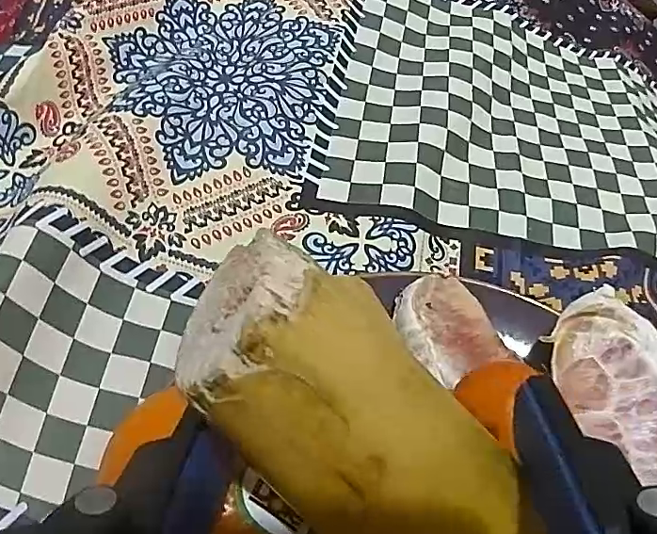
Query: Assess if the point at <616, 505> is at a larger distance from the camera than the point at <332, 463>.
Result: no
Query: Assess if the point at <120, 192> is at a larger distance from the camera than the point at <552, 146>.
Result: no
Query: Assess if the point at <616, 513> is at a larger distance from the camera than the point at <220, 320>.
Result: no
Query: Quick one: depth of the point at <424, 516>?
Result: about 10.1 cm
